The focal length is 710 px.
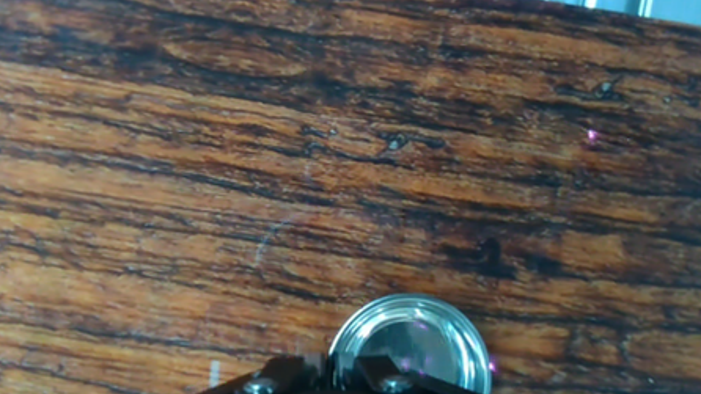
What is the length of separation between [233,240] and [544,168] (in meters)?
0.12

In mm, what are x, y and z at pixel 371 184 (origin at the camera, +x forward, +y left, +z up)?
(275, -8, 5)

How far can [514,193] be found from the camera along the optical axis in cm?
27.7

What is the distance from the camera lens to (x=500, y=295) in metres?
0.28

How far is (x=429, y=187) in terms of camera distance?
0.28 m

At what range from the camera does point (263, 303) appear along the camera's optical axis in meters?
0.27

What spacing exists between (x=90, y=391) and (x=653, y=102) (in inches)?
9.59

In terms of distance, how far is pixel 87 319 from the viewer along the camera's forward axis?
27.1 centimetres

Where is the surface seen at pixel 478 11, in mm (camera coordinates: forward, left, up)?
(274, -50, 72)

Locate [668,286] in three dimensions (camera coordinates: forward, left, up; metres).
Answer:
(0.281, -0.124, -0.035)

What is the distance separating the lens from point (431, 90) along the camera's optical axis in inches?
10.80

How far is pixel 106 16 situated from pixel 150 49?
2.1cm

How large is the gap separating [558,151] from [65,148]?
0.623ft

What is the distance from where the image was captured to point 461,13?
27.4 cm

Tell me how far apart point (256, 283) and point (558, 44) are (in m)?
0.15

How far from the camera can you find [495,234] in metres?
0.28

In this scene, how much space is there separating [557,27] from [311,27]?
0.314ft

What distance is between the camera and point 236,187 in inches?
10.73
